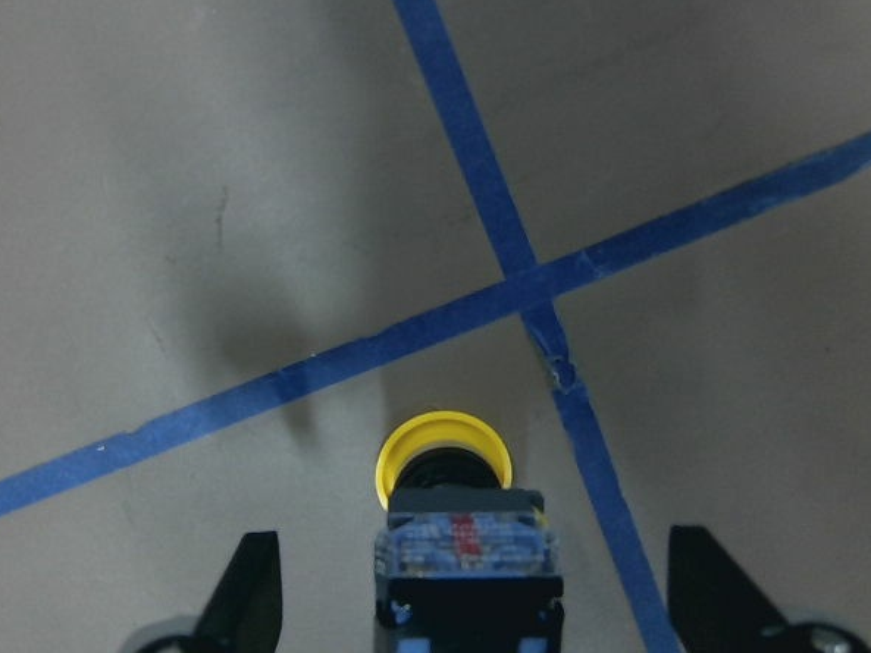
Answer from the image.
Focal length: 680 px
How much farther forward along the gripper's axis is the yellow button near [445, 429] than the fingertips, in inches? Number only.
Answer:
1.4
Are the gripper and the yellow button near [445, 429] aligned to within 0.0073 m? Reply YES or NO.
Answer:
NO
